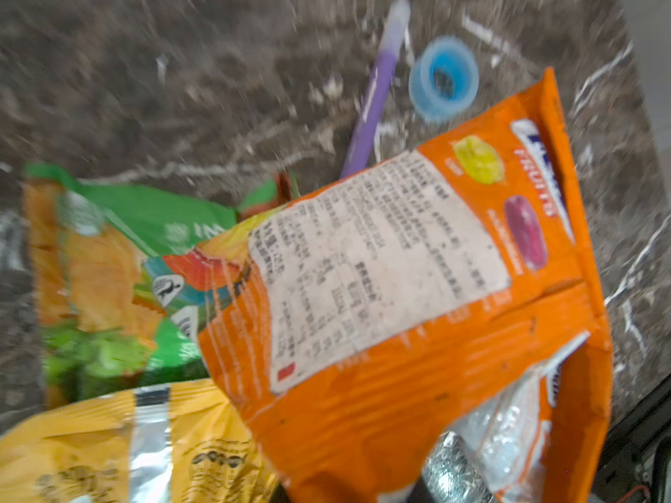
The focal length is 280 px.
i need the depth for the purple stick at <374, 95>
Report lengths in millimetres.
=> 203 mm
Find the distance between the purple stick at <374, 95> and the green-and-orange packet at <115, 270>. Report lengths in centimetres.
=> 18.7 cm
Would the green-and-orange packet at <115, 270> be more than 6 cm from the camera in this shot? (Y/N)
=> Y
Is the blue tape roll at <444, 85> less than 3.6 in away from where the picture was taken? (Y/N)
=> N
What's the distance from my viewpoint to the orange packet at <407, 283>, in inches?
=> 2.4 in
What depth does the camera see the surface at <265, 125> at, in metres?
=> 0.196 m
